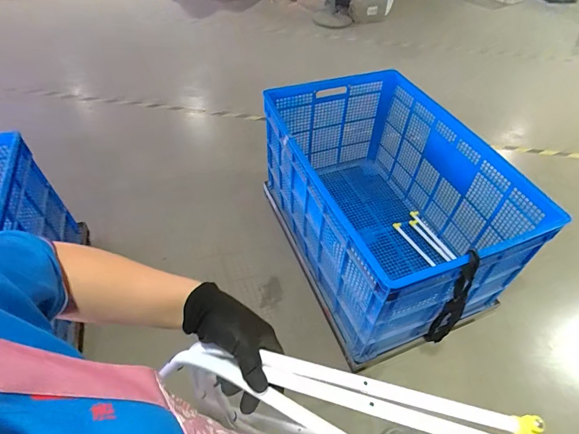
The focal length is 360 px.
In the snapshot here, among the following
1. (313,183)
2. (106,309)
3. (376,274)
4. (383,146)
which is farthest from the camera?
(383,146)

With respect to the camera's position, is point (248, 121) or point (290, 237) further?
point (248, 121)

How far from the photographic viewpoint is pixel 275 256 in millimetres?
1808

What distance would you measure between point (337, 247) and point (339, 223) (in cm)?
11.6

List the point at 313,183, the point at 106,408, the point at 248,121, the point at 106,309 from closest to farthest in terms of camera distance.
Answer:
the point at 106,408 → the point at 106,309 → the point at 313,183 → the point at 248,121

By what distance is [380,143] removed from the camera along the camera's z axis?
6.656 ft

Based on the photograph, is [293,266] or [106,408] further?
[293,266]

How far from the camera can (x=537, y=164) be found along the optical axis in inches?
92.59

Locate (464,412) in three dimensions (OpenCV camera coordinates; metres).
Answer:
(0.207, 0.231, 0.411)

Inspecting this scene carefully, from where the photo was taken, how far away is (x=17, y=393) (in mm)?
188

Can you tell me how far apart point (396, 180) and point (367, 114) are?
389 mm

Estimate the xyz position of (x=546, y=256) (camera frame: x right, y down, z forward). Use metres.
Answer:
(1.367, 0.208, 1.841)

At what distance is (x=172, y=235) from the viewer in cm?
262.7

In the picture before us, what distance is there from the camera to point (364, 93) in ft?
5.750

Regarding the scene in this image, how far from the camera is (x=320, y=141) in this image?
1.959 meters

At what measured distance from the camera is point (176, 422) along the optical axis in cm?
23.8

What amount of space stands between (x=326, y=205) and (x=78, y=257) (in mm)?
847

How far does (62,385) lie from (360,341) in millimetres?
1178

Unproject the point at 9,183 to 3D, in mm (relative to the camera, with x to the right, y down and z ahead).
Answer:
(-1040, -125, 1372)

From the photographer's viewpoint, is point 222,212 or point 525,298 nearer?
point 525,298

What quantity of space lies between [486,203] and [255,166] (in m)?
1.626

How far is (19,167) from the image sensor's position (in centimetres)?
134.1

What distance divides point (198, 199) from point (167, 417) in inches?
101.66
